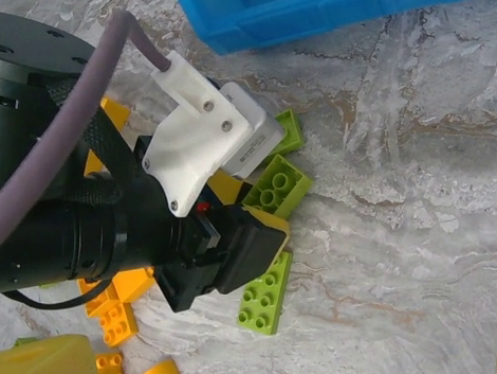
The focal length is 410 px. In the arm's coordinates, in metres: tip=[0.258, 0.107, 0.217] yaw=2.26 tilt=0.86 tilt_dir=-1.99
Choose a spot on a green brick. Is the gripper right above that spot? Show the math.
Green brick: pixel (263, 294)
Where the gripper would land: (441, 328)
Gap right in the picture ≈ -0.126 m
Gap up in the picture ≈ 0.028 m
Picture right, in the arm's axes = (cos(yaw), sin(yaw)) = (cos(2.26), sin(2.26)) = (-0.636, 0.772)
Picture up, in the arm's axes = (-sin(yaw), cos(yaw)) = (-0.772, -0.636)
Move = gap right · picture right + gap up · picture up = -0.126 · (-0.636, 0.772) + 0.028 · (-0.772, -0.636) = (0.059, -0.115) m
Goal = tip + move = (0.258, 0.107) + (0.059, -0.115) = (0.317, -0.008) m
Distance to move = √(0.059² + (-0.115)²) = 0.129 m
Lined up (within 0.02 m)? 0.129 ≥ 0.02, so no
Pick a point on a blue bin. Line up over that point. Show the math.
Blue bin: pixel (235, 1)
Where the gripper would land: (441, 328)
Gap right in the picture ≈ -0.141 m
Gap up in the picture ≈ 0.288 m
Picture right, in the arm's axes = (cos(yaw), sin(yaw)) = (cos(2.26), sin(2.26)) = (-0.636, 0.772)
Picture up, in the arm's axes = (-sin(yaw), cos(yaw)) = (-0.772, -0.636)
Move = gap right · picture right + gap up · picture up = -0.141 · (-0.636, 0.772) + 0.288 · (-0.772, -0.636) = (-0.133, -0.292) m
Goal = tip + move = (0.258, 0.107) + (-0.133, -0.292) = (0.125, -0.185) m
Distance to move = √((-0.133)² + (-0.292)²) = 0.321 m
Lined up before moving (within 0.02 m)? 0.321 ≥ 0.02, so no
